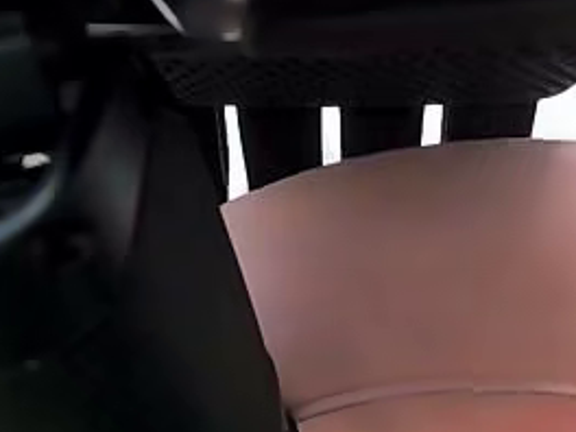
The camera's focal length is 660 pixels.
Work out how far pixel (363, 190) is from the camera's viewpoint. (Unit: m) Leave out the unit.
0.10
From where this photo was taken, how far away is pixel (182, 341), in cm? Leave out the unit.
6
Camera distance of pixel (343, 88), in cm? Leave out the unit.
8
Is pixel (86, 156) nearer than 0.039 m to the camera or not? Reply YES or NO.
NO
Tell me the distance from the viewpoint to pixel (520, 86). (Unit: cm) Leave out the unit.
7
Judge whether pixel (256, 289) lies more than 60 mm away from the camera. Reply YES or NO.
YES
